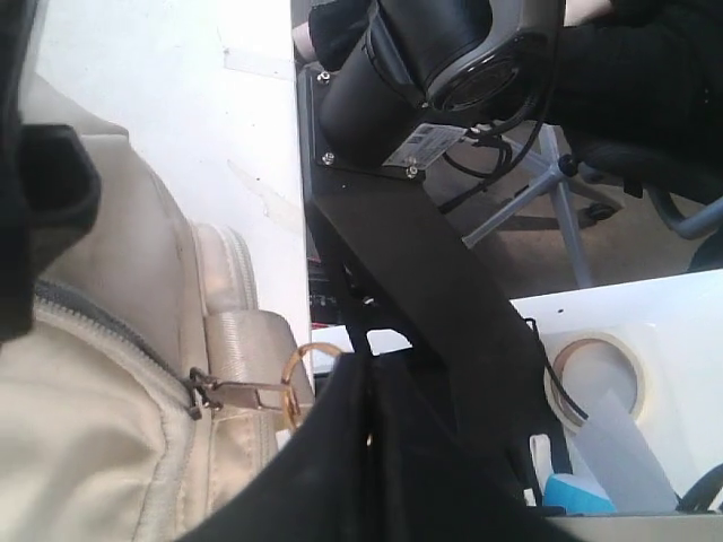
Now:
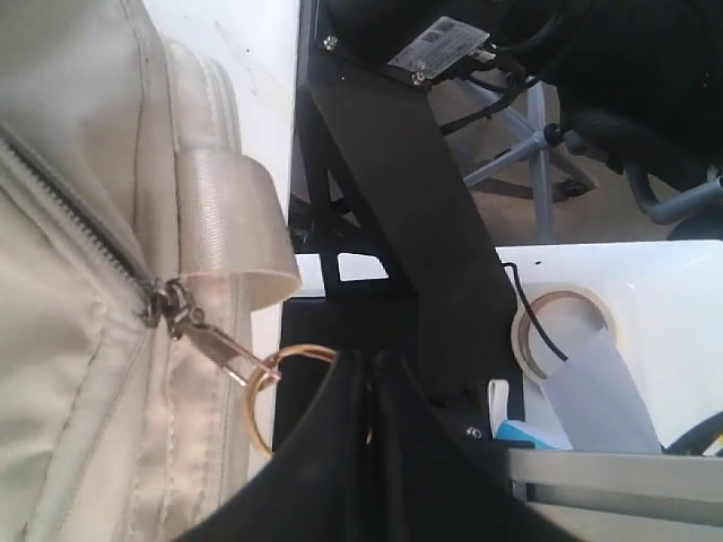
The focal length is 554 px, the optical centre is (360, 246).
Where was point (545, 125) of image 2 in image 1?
[558, 158]
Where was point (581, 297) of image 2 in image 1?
[605, 342]
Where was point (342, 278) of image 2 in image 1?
[374, 352]
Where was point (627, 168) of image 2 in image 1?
[647, 190]
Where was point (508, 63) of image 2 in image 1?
[493, 142]
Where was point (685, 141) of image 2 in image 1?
[698, 158]
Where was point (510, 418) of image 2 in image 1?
[555, 472]
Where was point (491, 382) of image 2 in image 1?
[532, 438]
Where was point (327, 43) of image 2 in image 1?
[325, 159]
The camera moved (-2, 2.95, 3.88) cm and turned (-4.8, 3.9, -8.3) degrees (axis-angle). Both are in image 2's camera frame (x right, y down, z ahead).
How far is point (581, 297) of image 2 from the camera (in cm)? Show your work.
Same point in image 1: (605, 342)
Lens distortion: small
Without the rotation = (605, 342) rotated by (4.8, -3.9, 8.3) degrees = (546, 323)
Parallax in x = 546 - 581 = -35 px
Pixels from centre = 546 - 360 = 186 px
Depth = (focal length * move right - pixels from centre * move ahead) / parallax = (554 * (-2) - 186 * 3.88) / (-35) = (-1108 - 721.68) / (-35) = -1829.68 / (-35) = 52.3 cm
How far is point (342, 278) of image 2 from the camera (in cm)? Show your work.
Same point in image 1: (374, 352)
Lens distortion: small
Without the rotation = (374, 352) rotated by (4.8, -3.9, 8.3) degrees = (324, 303)
Parallax in y = 303 - 278 = 25 px
Pixels from centre = 303 - 246 = 57 px
Depth = (focal length * move down - pixels from centre * move ahead) / parallax = (554 * 2.95 - 57 * 3.88) / 25 = (1634.3 - 221.16) / 25 = 1413.14 / 25 = 56.5 cm
